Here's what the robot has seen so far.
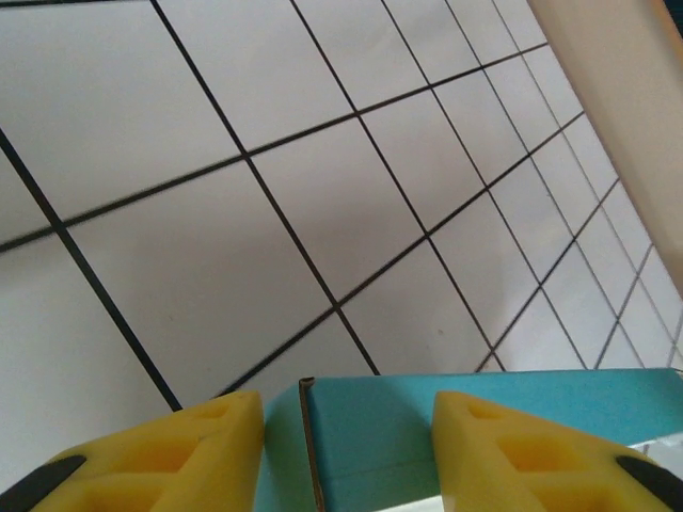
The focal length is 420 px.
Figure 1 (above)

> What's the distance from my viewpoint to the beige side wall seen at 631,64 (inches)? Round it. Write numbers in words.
Twenty-one inches
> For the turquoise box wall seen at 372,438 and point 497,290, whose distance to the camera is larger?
Point 497,290
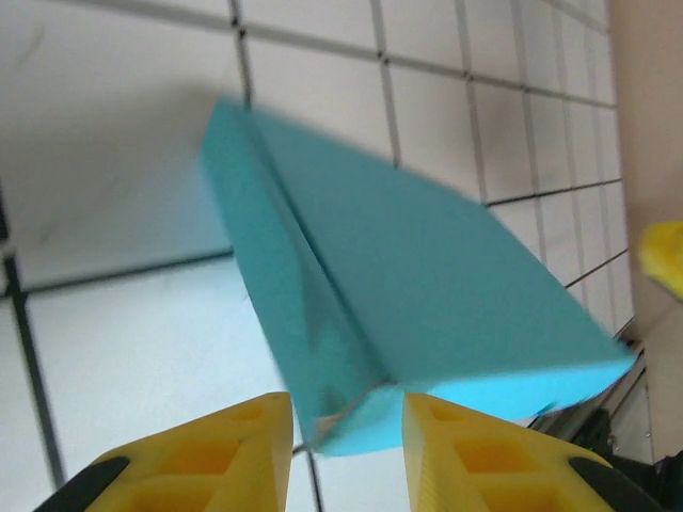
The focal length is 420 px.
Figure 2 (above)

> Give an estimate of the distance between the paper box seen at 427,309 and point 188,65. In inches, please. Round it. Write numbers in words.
Six inches
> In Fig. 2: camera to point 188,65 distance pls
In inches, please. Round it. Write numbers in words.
Seven inches
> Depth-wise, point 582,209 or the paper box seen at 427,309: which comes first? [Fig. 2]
The paper box seen at 427,309
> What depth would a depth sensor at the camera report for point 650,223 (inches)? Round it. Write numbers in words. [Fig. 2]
Twenty-four inches
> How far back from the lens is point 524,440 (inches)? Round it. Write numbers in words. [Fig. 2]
Three inches
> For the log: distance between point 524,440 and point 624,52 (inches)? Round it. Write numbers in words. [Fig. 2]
Twenty-eight inches
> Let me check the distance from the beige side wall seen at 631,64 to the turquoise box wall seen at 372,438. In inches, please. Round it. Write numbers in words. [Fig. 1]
Twenty-five inches
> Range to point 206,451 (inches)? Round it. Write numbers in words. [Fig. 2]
Three inches
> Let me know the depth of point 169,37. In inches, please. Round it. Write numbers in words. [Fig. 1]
Nine inches
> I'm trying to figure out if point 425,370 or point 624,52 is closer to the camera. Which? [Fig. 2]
Point 425,370
